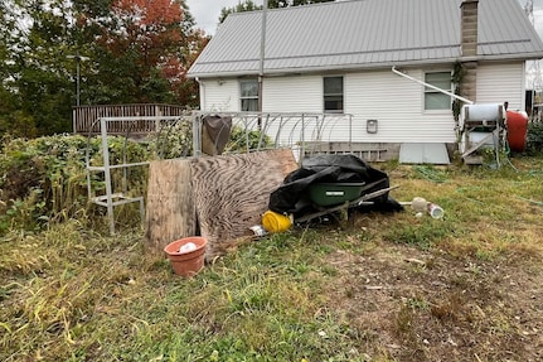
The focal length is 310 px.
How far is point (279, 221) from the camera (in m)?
3.590
